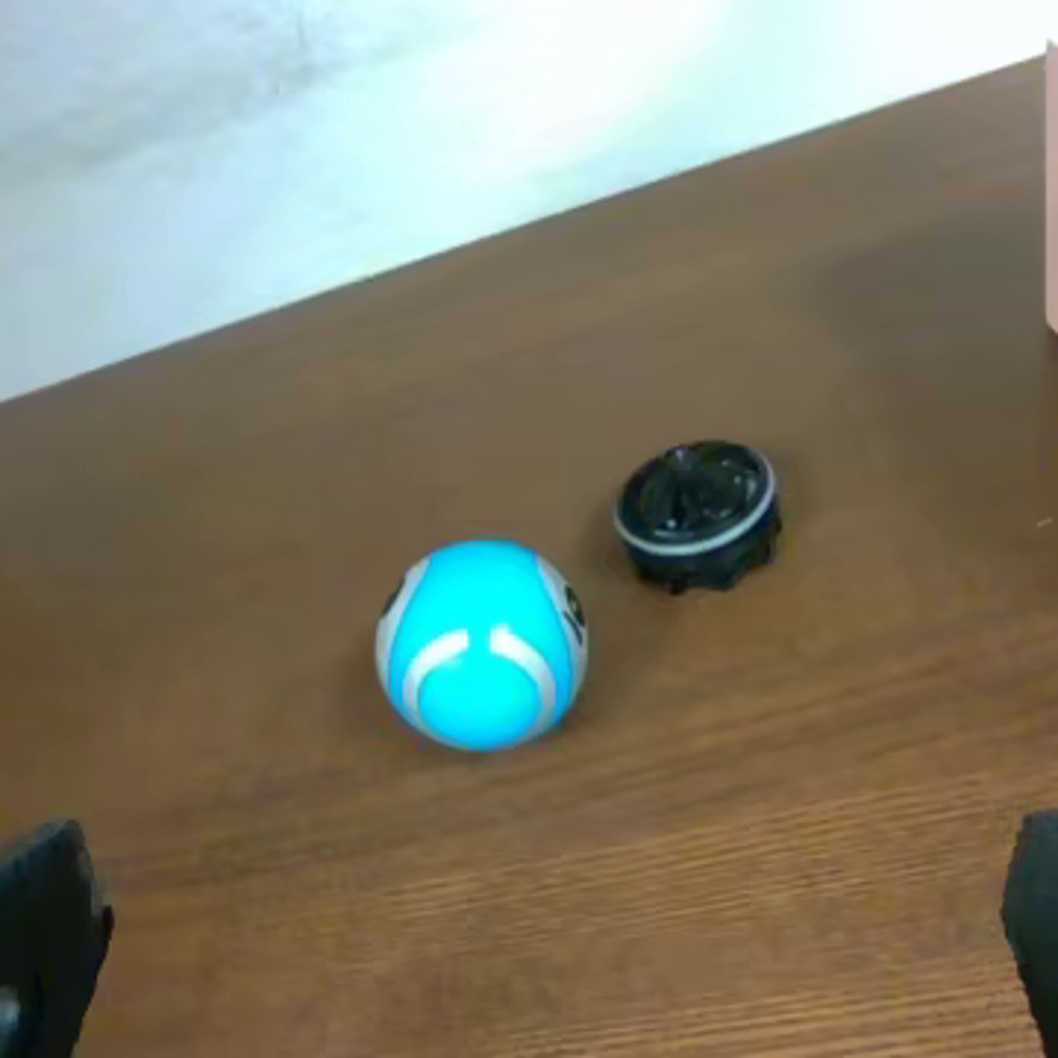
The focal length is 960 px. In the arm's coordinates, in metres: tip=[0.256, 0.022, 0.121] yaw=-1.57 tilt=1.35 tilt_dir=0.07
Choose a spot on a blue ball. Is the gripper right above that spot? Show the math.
Blue ball: pixel (480, 627)
Spot straight below the gripper: below the image
Gap right in the image ~ -0.049 m
Gap up in the image ~ 0.126 m
Image right, in the arm's axes = (cos(yaw), sin(yaw)) = (cos(-1.57), sin(-1.57)) = (0.001, -1.000)
Image up, in the arm's axes = (-sin(yaw), cos(yaw)) = (1.000, 0.001)
Move = gap right * image right + gap up * image up = -0.049 * (0.001, -1.000) + 0.126 * (1.000, 0.001) = (0.126, 0.049) m
New position = tip + move = (0.256, 0.022) + (0.126, 0.049) = (0.382, 0.071) m
Length of the move = sqrt(0.126**2 + 0.049**2) = 0.135 m
Lined up (within 0.02 m)? 0.135 >= 0.02, so no
